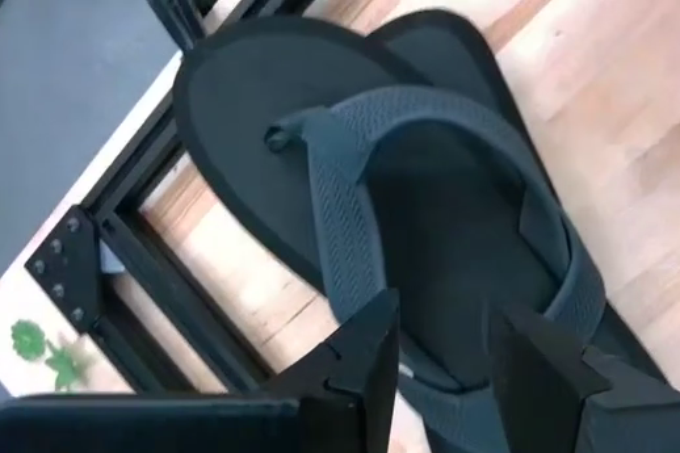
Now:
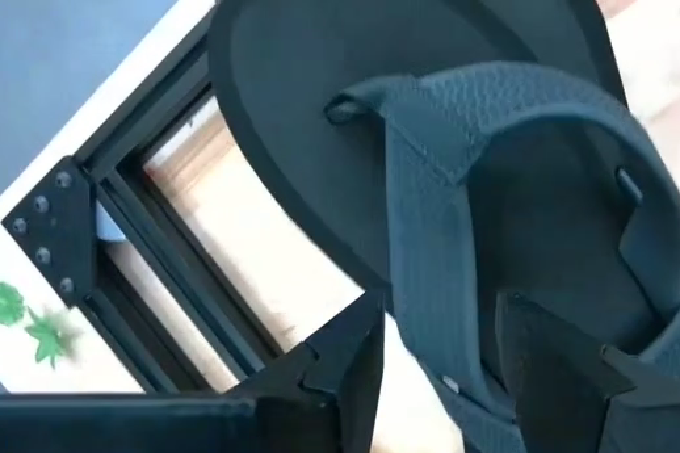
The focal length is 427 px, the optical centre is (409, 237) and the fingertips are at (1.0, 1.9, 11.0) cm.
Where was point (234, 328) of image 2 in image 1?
[221, 343]
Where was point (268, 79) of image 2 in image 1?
[220, 121]
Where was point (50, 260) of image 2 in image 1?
[64, 294]
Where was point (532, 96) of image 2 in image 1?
[401, 108]
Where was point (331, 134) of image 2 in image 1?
[273, 161]
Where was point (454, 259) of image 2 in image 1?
[363, 244]
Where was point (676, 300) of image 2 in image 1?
[565, 263]
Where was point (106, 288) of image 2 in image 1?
[111, 315]
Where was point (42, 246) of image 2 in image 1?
[57, 282]
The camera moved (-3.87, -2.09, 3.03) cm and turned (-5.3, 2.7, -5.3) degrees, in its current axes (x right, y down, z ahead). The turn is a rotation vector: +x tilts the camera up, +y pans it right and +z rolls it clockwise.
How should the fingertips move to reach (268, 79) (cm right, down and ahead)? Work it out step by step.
In image 1: (220, 121)
Lens distortion: small
Corrected for the turn = (220, 121) rotated by (5.3, -2.7, 5.3) degrees = (203, 55)
Shift in x = 203 - 268 = -65 px
Pixels from centre = 203 - 409 = -206 px
Depth = (focal length * move right - pixels from centre * move ahead) / shift = (427 * (-3.87) - (-206) * 3.03) / (-65) = (-1652.49 - (-624.18)) / (-65) = -1028.31 / (-65) = 15.8 cm
Right of the camera = (x - centre x) * depth / focal length = (268 - 409) * 15.8 / 427 = -5.2 cm
Down from the camera = (y - centre y) * depth / focal length = (79 - 237) * 15.8 / 427 = -5.8 cm
Offset = (right, down, depth) - fingertips = (-5.2, -5.8, 15.8) - (1.0, 1.9, 11.0) = (-6.2, -7.7, 4.8) cm
Between the fingers? no
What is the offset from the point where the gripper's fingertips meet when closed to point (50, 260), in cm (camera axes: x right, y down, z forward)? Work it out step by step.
In image 1: (64, 294)
Lens distortion: small
Corrected for the turn = (64, 294) rotated by (5.3, -2.7, 5.3) degrees = (29, 222)
Shift in y = 222 - 260 = -38 px
Pixels from centre = 222 - 237 = -15 px
Depth = (focal length * move down - pixels from centre * move ahead) / shift = (427 * (-2.09) - (-15) * 3.03) / (-38) = (-892.43 - (-45.45)) / (-38) = -846.98 / (-38) = 22.3 cm
Right of the camera ≈ -19.0 cm
Down from the camera ≈ 1.2 cm
Offset = (right, down, depth) - fingertips = (-19.0, 1.2, 22.3) - (1.0, 1.9, 11.0) = (-20.0, -0.7, 11.3) cm
Between the fingers? no
